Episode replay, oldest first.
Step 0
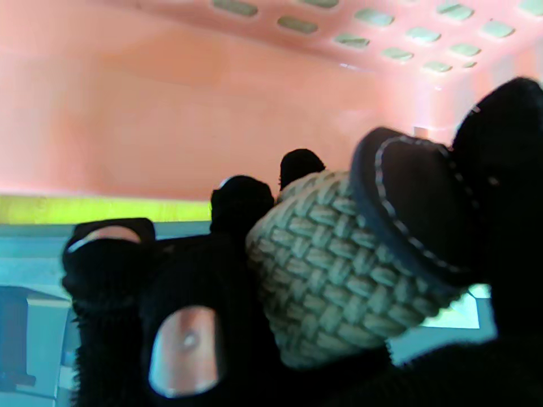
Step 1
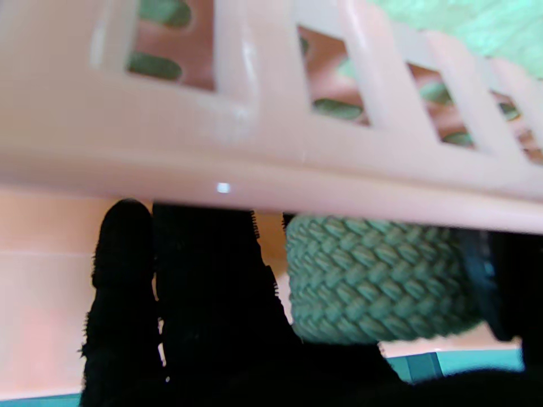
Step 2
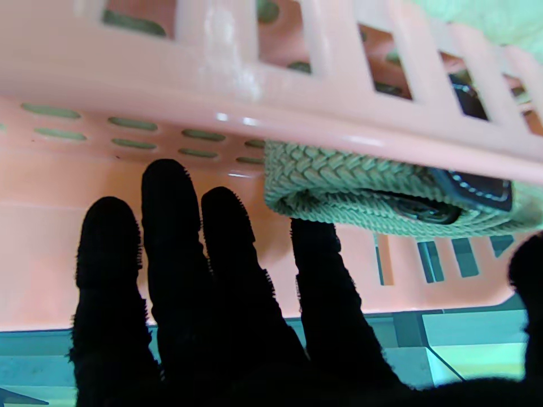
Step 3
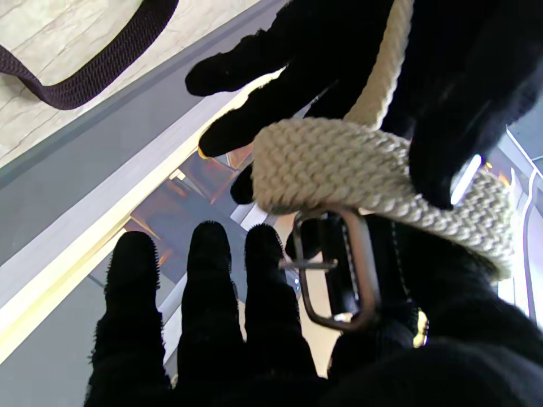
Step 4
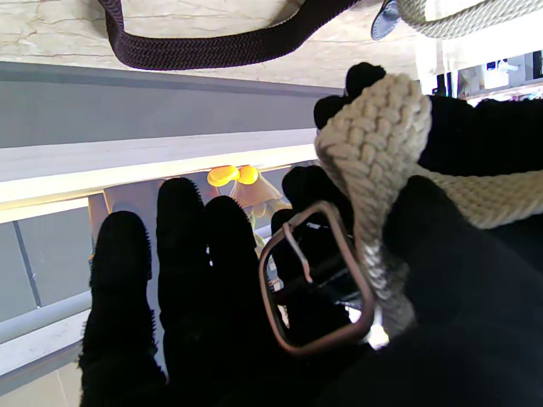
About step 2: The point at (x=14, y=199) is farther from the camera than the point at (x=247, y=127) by 0.085 meters.
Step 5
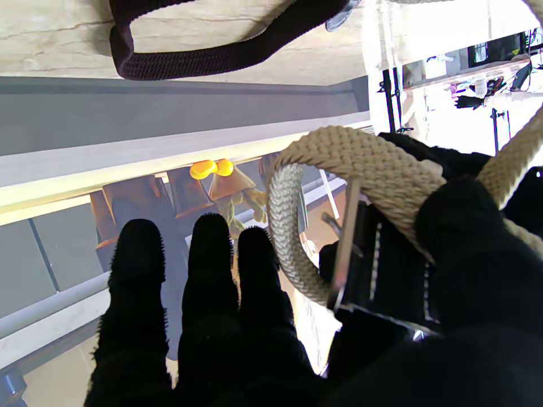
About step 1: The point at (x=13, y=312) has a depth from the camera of 0.116 meters.
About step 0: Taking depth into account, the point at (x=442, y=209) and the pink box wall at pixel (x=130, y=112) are 0.120 meters apart.
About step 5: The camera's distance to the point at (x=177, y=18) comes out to 0.278 meters.
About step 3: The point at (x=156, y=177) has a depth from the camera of 0.425 meters.
